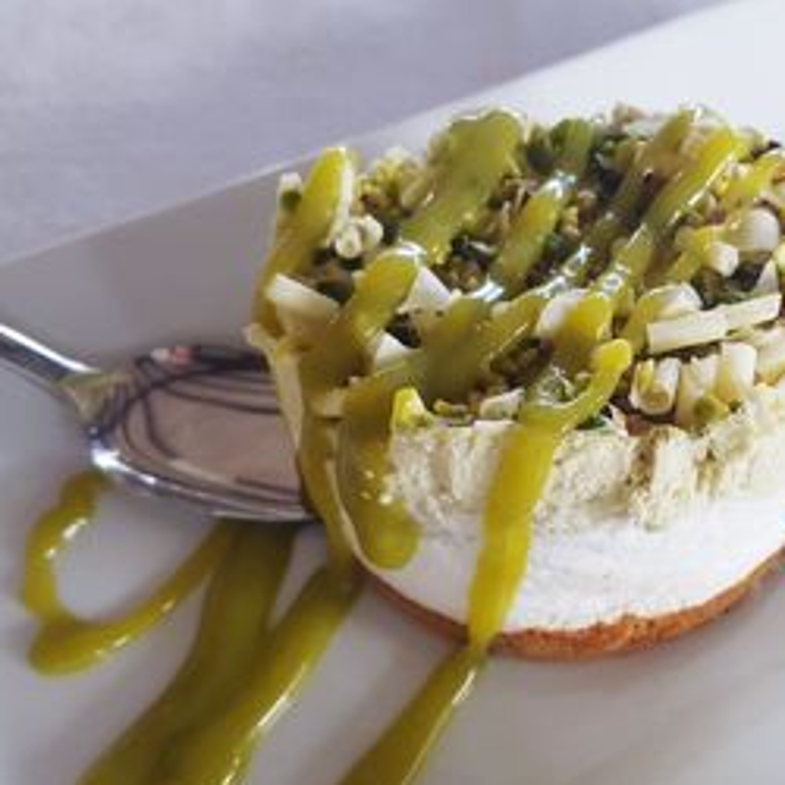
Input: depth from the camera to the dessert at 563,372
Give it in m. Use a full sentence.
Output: The camera sees the dessert at 563,372 at a depth of 0.30 m.
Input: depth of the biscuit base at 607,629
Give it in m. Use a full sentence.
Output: The camera sees the biscuit base at 607,629 at a depth of 0.33 m.
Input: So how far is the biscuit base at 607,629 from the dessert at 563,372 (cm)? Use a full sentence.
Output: As the crow flies, the biscuit base at 607,629 to the dessert at 563,372 is 4 cm.
